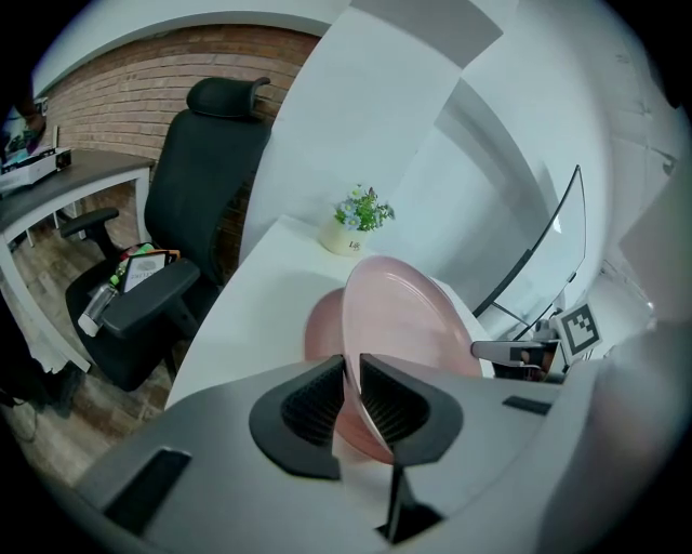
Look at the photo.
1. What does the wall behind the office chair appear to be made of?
The wall behind the chair appears to be made of brick.
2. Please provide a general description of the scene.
The photograph shows an indoor workspace viewed through a wide-angle lens, with a gripper holding a pink dish above a white table. A small flowering plant stands on the table, and a black office chair with several items on its seat is to the left. A brick wall, a grey-topped desk and a wood-look floor are also visible.
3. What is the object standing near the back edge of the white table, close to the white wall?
A small potted plant with flowers.
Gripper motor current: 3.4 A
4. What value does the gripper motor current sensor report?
The gripper motor current sensor reports 3.4 A.
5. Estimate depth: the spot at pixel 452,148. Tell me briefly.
Depth: 536 millimeters.
